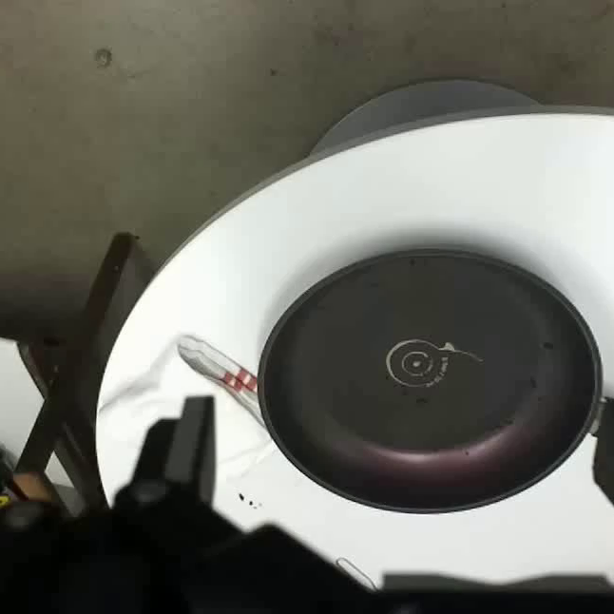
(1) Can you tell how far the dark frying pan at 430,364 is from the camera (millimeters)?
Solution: I'd say 711 millimeters.
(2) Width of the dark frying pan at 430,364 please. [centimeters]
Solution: I'd say 32.1 centimeters.
